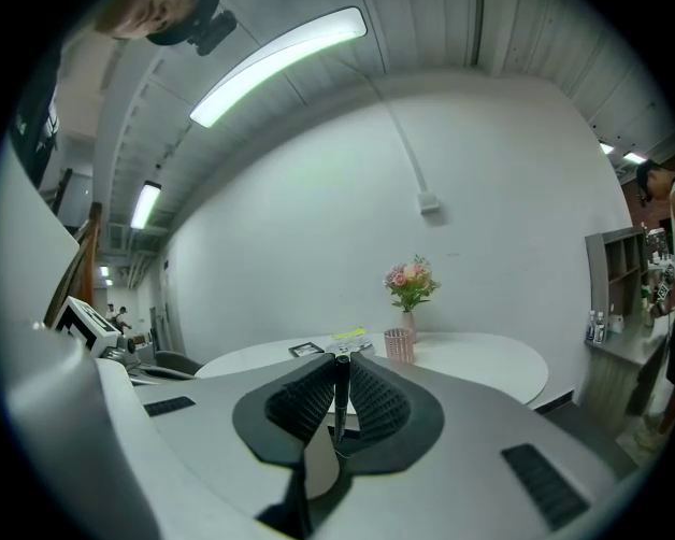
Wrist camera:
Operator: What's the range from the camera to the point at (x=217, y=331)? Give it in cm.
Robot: 135.2
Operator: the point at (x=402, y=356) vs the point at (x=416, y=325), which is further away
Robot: point at (x=416, y=325)
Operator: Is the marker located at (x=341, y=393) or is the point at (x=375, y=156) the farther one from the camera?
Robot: point at (x=375, y=156)
